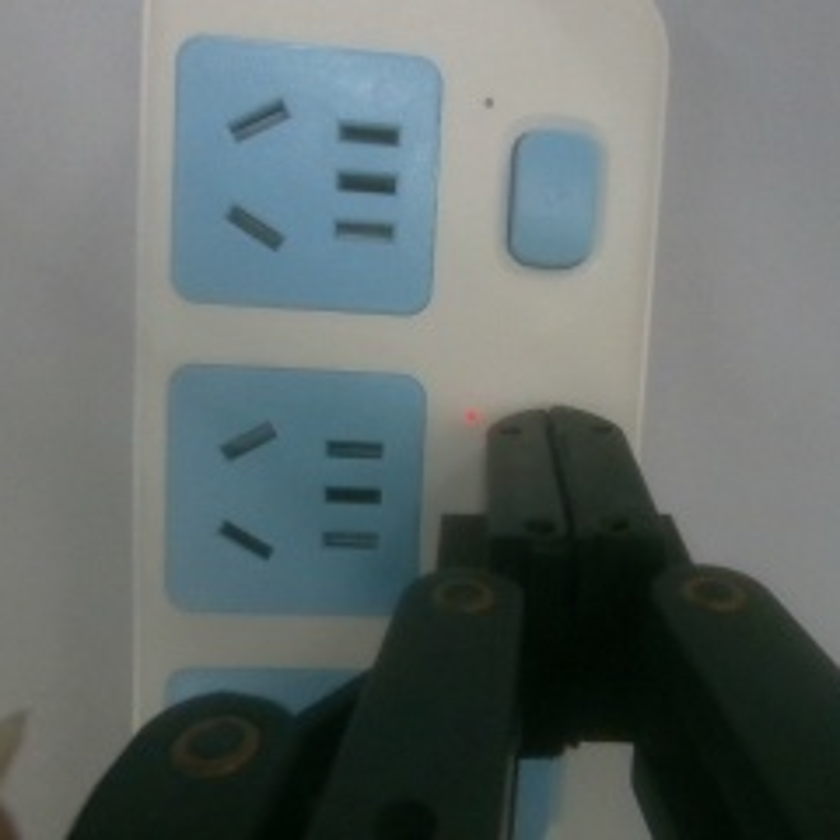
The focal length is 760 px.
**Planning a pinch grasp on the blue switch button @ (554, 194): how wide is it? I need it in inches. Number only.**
0.5

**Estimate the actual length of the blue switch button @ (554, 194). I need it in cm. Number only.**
1.8

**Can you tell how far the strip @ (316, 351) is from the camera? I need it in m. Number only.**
0.102

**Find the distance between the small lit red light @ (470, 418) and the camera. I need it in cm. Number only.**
10.5

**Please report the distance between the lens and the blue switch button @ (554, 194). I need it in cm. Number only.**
10.2

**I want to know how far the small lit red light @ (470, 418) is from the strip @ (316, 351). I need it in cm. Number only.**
2.3

